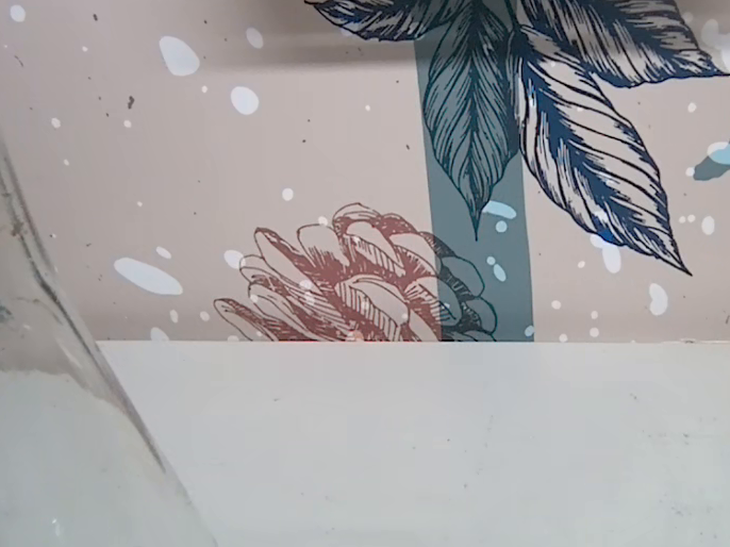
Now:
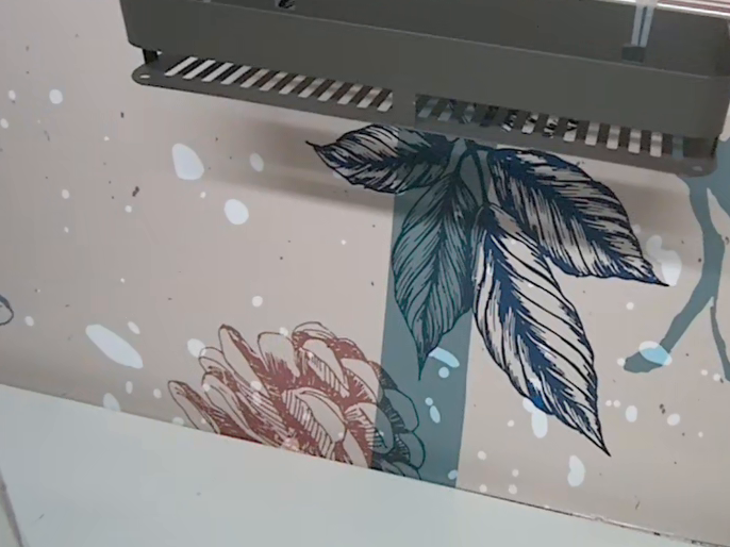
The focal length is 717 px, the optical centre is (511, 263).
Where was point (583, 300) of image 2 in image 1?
[640, 113]
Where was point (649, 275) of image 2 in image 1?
[708, 67]
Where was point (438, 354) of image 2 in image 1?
[492, 208]
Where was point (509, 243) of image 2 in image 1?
[549, 67]
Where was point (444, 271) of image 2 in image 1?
[482, 115]
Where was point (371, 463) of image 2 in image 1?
[442, 337]
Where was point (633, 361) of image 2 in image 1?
[703, 168]
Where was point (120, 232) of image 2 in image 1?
[125, 151]
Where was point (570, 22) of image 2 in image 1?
out of view
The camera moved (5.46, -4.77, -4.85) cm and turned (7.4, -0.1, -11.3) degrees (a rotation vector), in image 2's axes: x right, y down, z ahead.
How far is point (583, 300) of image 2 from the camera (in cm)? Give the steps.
Same point in image 1: (640, 113)
Lens distortion: small, but non-square pixels can throw off triangulation
Depth by eye ≈ 64.4 cm
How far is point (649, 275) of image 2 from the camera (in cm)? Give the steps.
Same point in image 1: (708, 67)
Lens distortion: small, but non-square pixels can throw off triangulation
Depth by eye ≈ 62.8 cm
